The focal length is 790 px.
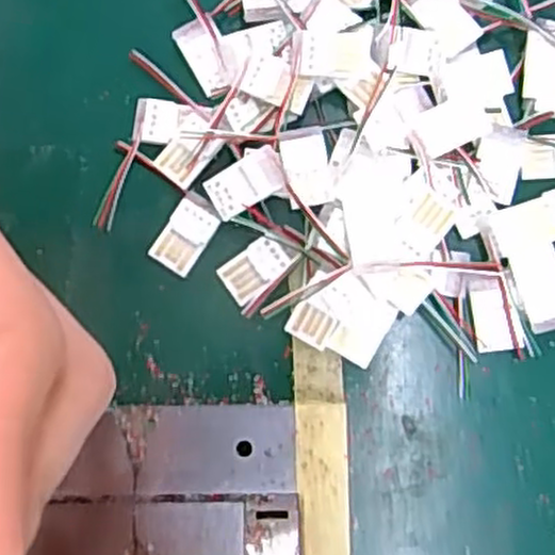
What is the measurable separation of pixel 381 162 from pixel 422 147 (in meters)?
0.01

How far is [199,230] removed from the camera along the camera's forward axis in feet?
0.66

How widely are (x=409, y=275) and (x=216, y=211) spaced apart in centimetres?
5.1

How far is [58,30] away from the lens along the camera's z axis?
214mm

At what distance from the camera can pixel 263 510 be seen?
0.19 meters

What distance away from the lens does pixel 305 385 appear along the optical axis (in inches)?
7.84

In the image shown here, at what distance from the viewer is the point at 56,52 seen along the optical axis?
0.696 ft

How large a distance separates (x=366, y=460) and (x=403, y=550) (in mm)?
22

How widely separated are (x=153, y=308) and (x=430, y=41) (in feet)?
0.32

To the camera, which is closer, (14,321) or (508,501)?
(14,321)

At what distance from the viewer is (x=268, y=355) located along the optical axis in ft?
0.65

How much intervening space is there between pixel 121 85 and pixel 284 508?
0.12m

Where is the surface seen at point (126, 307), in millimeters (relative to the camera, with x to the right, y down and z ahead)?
(-38, 7, 201)

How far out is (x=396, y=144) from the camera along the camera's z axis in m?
0.20

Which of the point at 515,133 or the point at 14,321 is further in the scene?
the point at 515,133

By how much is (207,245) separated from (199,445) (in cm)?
4.9

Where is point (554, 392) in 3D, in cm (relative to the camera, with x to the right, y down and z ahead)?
(6.8, 2.8, 19.6)

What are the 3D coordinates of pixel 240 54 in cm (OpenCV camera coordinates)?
(-1.0, -5.8, 20.0)

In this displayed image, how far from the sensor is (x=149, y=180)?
205mm

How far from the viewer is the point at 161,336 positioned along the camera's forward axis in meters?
0.20
